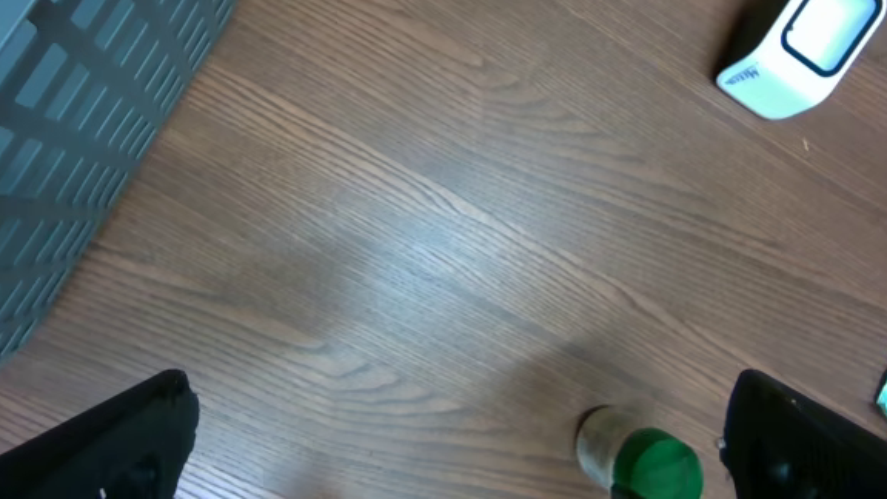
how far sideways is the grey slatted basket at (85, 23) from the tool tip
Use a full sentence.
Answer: To line the gripper up with the grey slatted basket, it needs to move 13.7 centimetres left.
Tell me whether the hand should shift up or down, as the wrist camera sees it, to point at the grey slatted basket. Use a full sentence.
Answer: To be aimed dead at the grey slatted basket, I should move in my camera view up.
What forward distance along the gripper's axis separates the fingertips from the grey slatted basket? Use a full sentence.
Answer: Ignoring sideways offset, the grey slatted basket is ahead of the fingertips along the approach axis by 13.6 centimetres.
